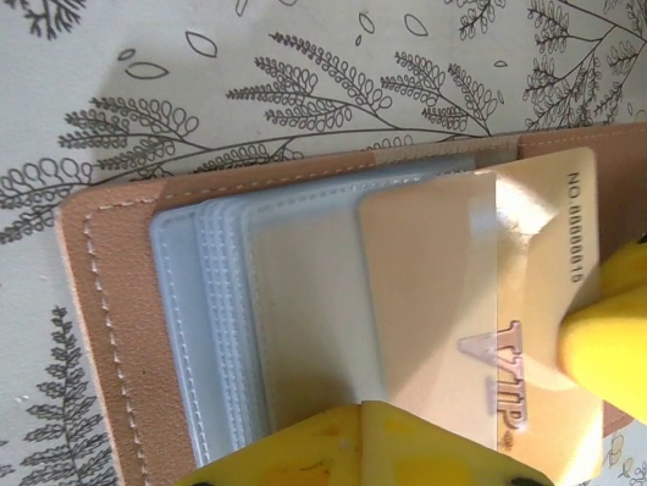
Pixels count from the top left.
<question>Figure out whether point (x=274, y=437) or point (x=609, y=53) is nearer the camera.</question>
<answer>point (x=274, y=437)</answer>
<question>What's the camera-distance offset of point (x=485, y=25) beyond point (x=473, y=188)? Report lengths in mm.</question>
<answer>roughly 23 mm</answer>
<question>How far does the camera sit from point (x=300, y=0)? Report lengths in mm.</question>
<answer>roughly 88 mm</answer>
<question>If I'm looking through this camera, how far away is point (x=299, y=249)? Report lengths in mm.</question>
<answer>roughly 79 mm</answer>
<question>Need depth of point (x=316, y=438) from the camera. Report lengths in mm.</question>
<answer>roughly 76 mm</answer>
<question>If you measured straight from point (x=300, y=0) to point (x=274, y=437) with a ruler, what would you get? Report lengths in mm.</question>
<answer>roughly 77 mm</answer>
